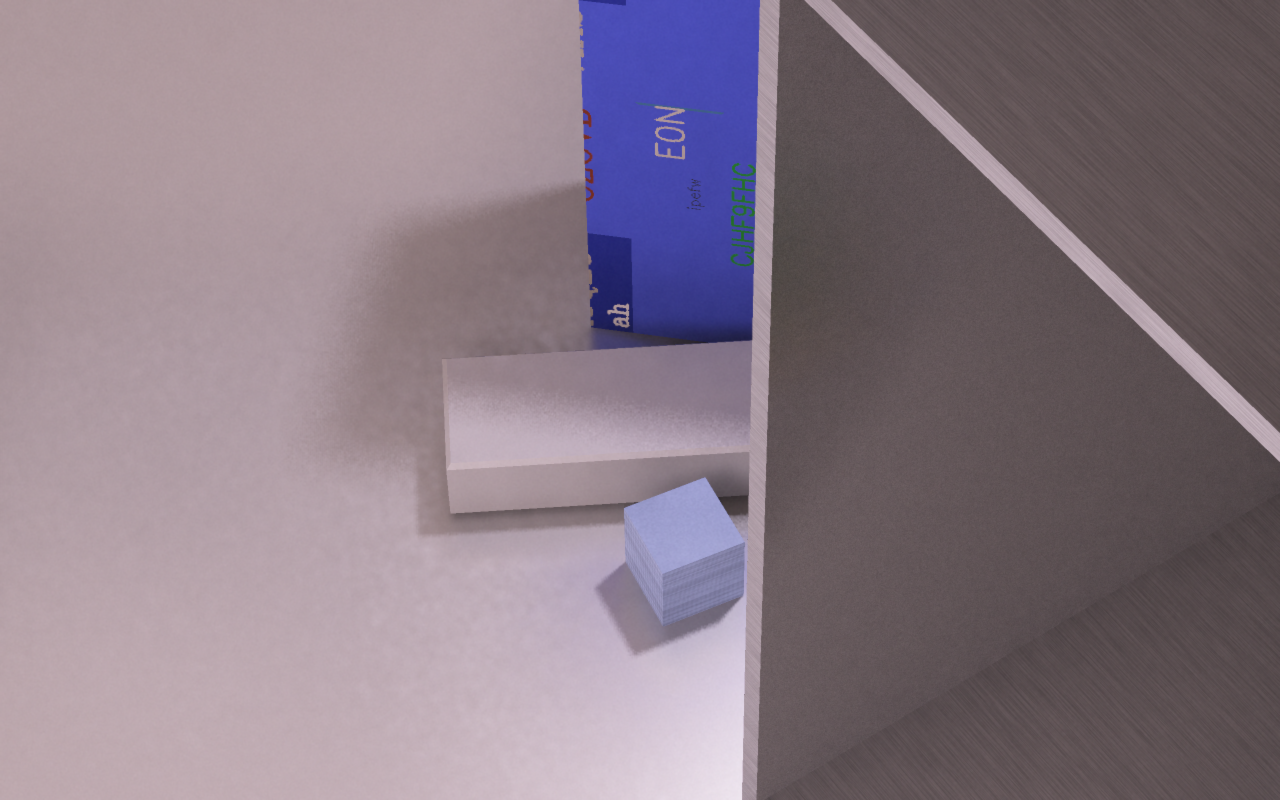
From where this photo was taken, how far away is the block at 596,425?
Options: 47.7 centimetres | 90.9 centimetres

90.9 centimetres

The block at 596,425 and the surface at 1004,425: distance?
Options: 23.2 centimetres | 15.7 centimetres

15.7 centimetres

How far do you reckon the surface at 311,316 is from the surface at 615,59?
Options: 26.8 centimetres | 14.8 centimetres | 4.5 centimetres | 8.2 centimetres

14.8 centimetres

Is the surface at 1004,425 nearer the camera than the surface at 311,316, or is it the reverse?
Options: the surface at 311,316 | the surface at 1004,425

the surface at 1004,425

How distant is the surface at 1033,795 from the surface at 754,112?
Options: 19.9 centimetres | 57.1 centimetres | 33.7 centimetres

19.9 centimetres

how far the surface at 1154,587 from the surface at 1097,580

2.1 centimetres

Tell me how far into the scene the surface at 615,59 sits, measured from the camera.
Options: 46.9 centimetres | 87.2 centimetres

87.2 centimetres

